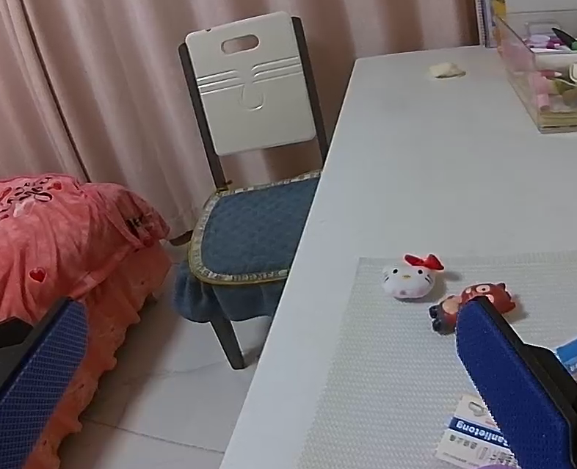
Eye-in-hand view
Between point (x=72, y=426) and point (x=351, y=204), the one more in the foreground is point (x=351, y=204).
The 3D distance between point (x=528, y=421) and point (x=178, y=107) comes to 1.619 meters.
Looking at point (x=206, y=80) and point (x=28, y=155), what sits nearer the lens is point (x=206, y=80).
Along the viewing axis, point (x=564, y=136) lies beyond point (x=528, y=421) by 0.563 meters.
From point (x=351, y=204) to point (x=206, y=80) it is 0.778 meters.
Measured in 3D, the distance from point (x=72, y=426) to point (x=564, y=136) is 1.389 meters.
